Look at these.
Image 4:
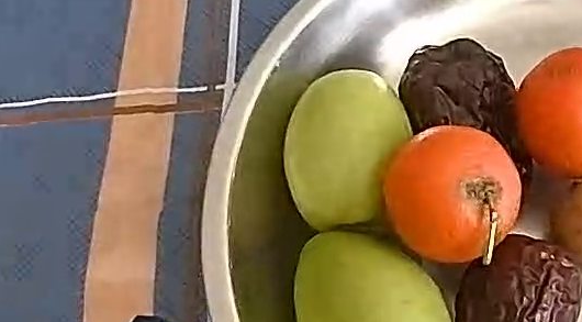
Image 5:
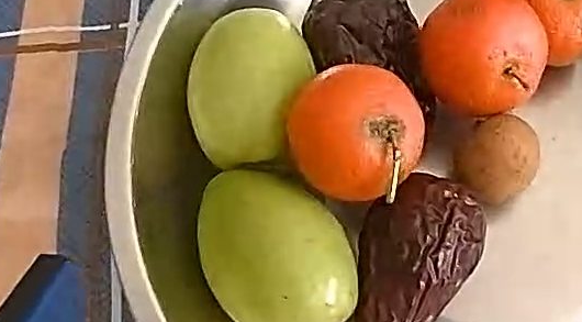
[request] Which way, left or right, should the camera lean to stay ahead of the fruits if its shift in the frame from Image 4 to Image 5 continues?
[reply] left
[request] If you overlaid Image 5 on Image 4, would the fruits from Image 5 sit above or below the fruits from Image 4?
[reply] above
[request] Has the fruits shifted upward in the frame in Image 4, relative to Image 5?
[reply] no
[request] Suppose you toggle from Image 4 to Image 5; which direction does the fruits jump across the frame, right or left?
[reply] left
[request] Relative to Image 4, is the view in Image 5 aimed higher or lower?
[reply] lower
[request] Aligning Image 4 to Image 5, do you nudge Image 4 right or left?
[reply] left
